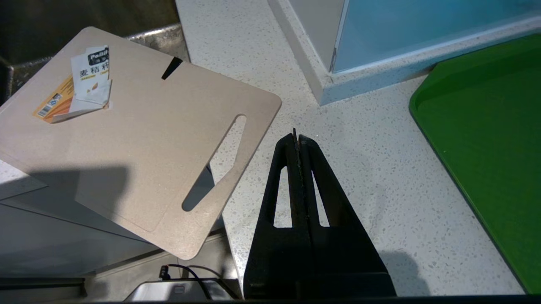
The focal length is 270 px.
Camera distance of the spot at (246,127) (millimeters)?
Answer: Close to 369mm.
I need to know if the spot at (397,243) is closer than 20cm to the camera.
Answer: No.
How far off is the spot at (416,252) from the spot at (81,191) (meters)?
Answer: My estimate is 0.404m.
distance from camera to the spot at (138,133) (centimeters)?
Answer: About 37.3cm.
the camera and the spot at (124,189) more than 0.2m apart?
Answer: Yes.
